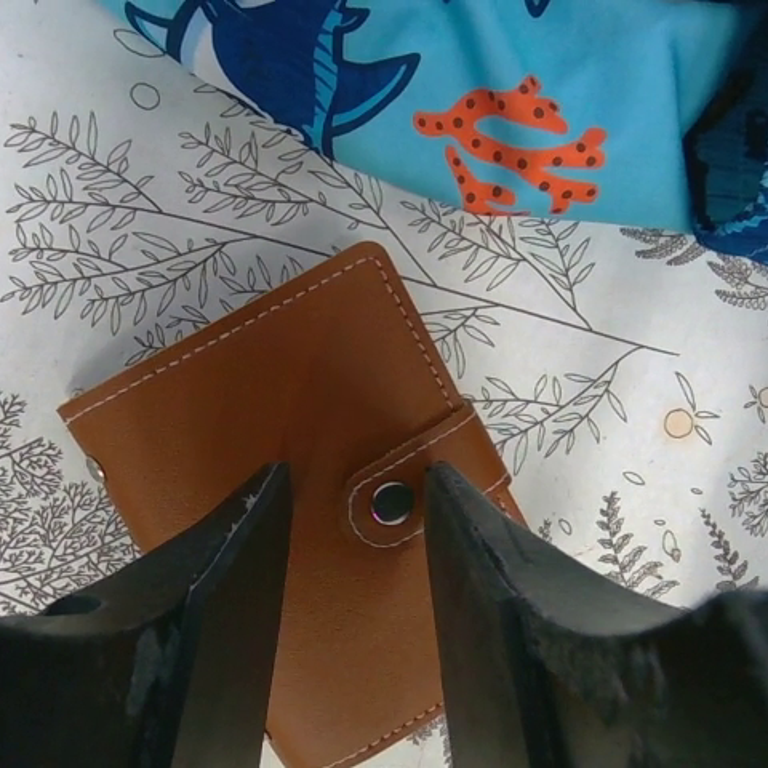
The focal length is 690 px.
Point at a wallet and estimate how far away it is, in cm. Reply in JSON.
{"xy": [308, 384], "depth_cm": 14.8}
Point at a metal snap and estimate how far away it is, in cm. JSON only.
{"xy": [392, 500], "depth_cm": 14.9}
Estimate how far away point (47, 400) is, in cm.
15.8
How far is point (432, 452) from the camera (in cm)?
15.0
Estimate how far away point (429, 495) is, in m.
0.138
